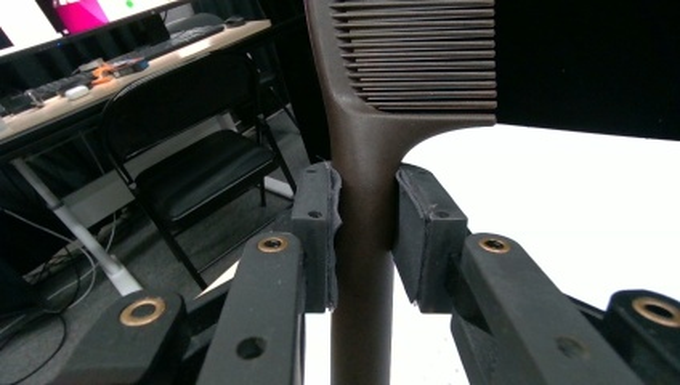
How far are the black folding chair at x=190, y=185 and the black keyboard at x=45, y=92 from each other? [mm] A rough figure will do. 498 millimeters.
